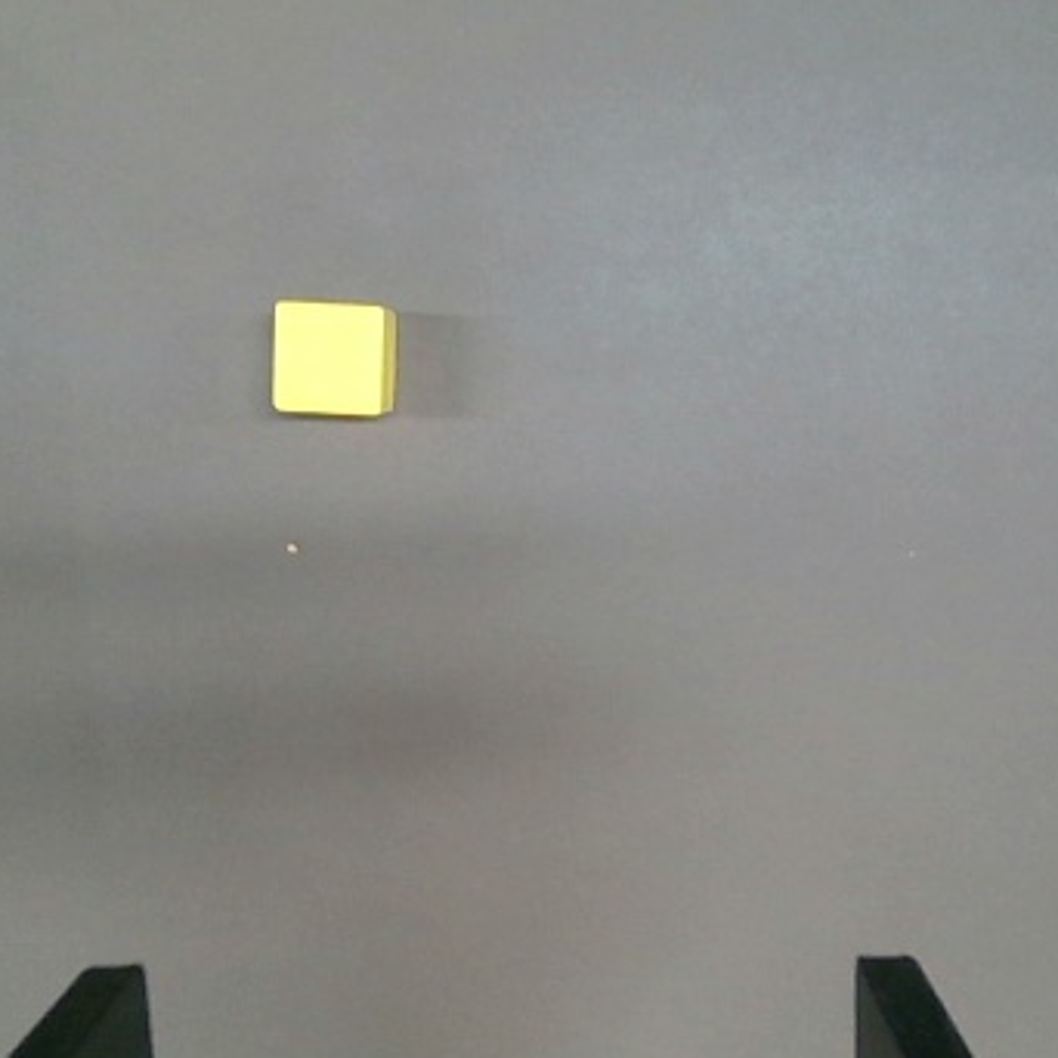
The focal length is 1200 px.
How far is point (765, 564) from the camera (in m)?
0.598
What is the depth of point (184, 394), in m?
0.591
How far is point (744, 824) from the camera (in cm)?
61.9
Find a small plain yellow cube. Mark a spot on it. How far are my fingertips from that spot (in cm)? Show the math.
Where the fingertips would meet: pixel (504, 982), depth ≈ 16.4 cm
Small plain yellow cube: pixel (332, 348), depth ≈ 54.1 cm
Forward = object depth − fingertip depth = 54.1 − 16.4 = 37.7 cm
Right of the fingertips ≈ -10.2 cm
Down from the fingertips ≈ -14.9 cm
Straight-line distance = √(forward² + right² + down²) = √(37.7² + (-10.2)² + (-14.9)²) = 41.8 cm
